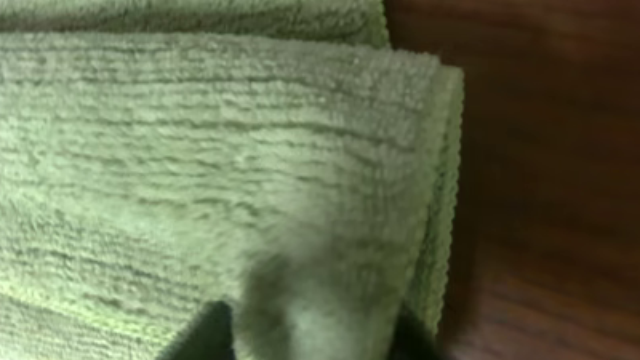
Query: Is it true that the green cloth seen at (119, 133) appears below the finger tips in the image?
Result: no
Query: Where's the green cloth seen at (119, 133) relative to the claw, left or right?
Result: left
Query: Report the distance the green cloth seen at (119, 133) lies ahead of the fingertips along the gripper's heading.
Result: roughly 2.9 cm
